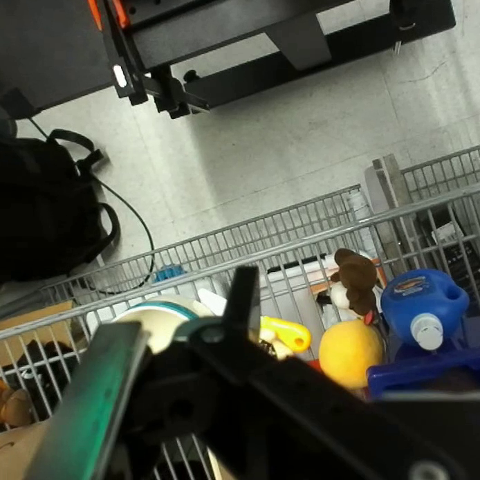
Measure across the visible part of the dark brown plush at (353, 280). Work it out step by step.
True size ≈ 5.5 cm
Opposite edges: (352, 310), (355, 253)
Apparent size = √((355 − 352)² + (310 − 253)²) = 57 px
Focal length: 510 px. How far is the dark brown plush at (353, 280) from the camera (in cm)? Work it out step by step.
Distance = focal length × true size ÷ apparent size = 510 × 5.5 ÷ 57 = 49.2 cm
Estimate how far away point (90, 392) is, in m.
0.095
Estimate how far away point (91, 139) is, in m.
1.292
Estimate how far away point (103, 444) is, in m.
0.082
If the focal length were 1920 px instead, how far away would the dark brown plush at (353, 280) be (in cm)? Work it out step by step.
Distance = focal length × true size ÷ apparent size = 1920 × 5.5 ÷ 57 = 185.3 cm
